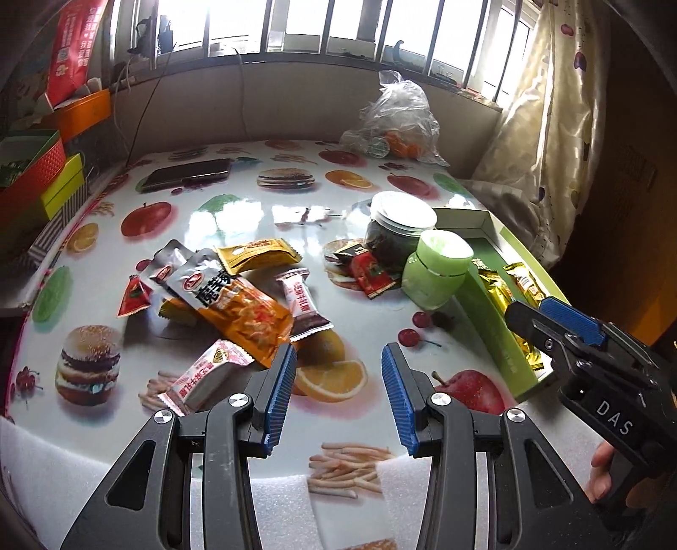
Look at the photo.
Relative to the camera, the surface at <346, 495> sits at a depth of 12.8 centimeters.
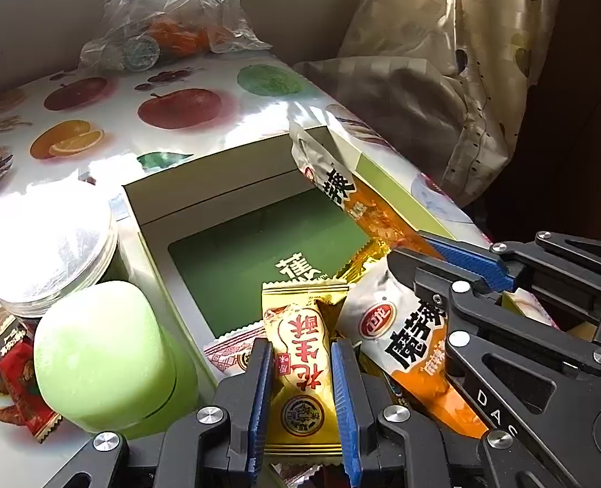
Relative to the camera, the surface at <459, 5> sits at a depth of 40.3 centimeters.
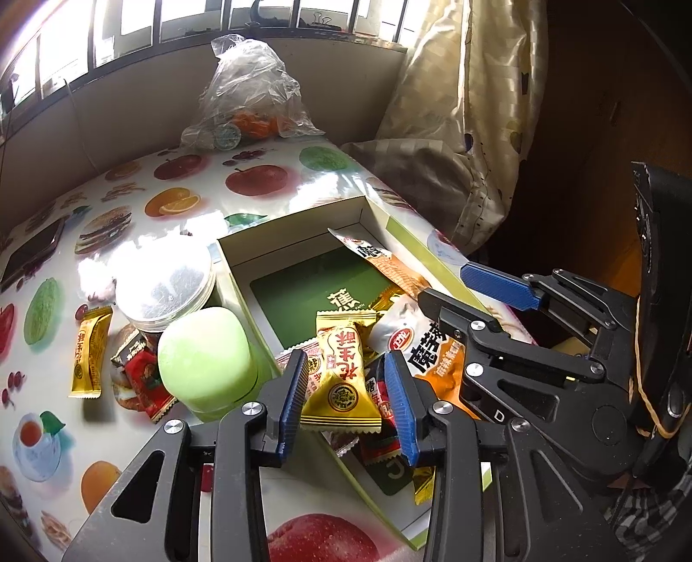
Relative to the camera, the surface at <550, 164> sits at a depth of 51.6 centimeters.
